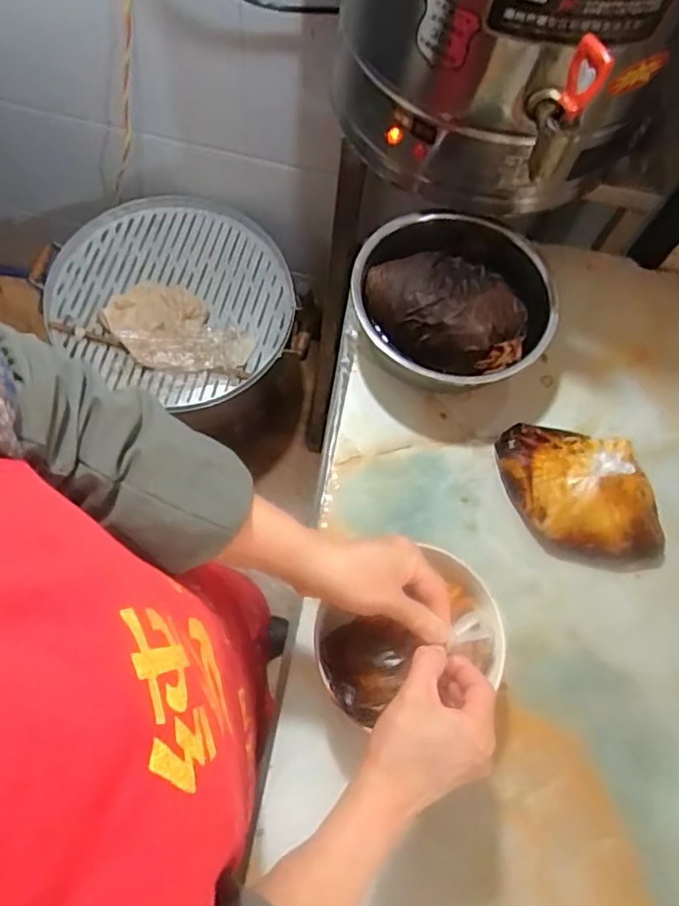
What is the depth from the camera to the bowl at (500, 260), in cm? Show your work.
Edges: (349, 301), (557, 301)
Physical span parallel to the image plane ≈ 22.1 cm
Apparent span = 557 − 349 = 208 px
Focal length ≈ 630 px
Depth = focal length × physical span / apparent span = 630 × 22.1 / 208 = 66.9 cm
